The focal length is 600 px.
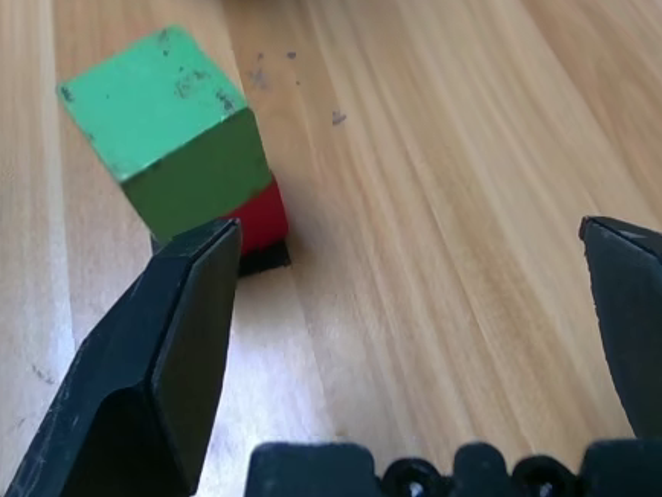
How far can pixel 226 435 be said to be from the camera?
193mm

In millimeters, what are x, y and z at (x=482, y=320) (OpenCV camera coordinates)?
(52, 25, 206)

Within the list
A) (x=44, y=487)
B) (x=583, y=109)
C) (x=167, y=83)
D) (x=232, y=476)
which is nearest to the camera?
(x=44, y=487)

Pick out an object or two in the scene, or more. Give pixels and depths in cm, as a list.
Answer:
- red block (261,217): 20.2 cm
- green block (167,125): 15.5 cm

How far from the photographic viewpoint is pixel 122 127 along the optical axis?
0.155 meters

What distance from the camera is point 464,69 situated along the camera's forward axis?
259mm

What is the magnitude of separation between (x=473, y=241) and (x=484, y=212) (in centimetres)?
1.3

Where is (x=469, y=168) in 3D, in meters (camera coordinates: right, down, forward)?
(0.055, -0.032, 0.235)

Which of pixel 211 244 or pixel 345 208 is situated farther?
pixel 345 208

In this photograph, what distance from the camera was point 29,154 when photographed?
0.243 metres

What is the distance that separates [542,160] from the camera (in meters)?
0.236

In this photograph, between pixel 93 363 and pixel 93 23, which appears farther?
pixel 93 23

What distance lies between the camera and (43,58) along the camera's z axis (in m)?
0.266

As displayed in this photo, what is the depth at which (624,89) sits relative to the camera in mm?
251

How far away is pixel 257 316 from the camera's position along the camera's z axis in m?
0.210

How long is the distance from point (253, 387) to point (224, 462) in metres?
0.024

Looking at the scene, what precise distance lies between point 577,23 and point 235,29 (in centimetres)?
15.9

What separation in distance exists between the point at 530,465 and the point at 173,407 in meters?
0.049
